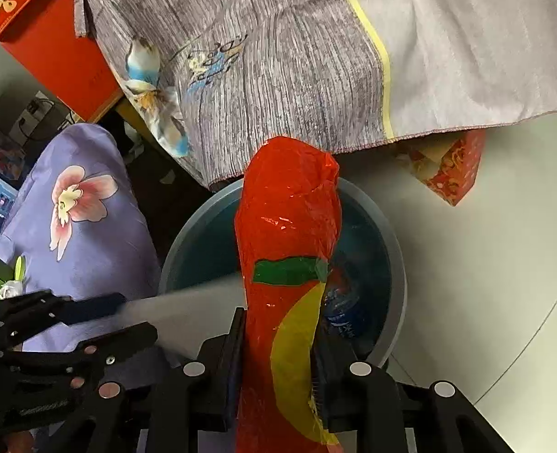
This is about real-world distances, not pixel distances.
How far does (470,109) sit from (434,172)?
12.68 inches

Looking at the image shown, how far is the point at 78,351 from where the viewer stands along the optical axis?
0.366ft

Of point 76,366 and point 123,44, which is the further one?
point 123,44

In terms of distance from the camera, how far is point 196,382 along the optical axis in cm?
6.8

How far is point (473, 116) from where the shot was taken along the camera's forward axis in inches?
11.39

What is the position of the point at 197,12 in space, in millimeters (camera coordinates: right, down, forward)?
(-145, -394, 386)

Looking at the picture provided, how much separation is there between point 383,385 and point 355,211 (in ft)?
0.620

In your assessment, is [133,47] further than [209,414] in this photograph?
Yes

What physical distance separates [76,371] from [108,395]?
76 millimetres

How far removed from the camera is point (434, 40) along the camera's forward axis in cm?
25.9

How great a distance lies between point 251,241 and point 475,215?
693 millimetres

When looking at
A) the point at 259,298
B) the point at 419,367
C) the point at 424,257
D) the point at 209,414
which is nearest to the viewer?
the point at 209,414

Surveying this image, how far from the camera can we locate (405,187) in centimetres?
70.1

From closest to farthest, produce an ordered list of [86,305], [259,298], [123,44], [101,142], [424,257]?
[259,298], [86,305], [123,44], [101,142], [424,257]

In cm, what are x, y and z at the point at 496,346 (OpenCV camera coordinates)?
(48.0, 25.0, 43.2)

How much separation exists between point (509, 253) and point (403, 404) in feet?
2.235

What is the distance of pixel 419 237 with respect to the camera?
0.627 metres

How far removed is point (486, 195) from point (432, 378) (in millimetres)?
475

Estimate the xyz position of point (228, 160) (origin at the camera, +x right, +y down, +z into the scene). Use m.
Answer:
(-0.057, -0.076, 0.311)

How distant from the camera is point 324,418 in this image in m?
0.065

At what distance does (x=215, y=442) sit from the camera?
0.588 ft

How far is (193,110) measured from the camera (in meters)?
0.360

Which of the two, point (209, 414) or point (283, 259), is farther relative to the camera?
point (283, 259)
